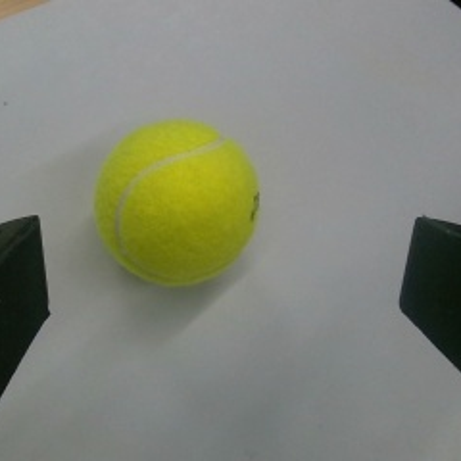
- The tennis ball — how wide is it in reality?
- about 0.060 m
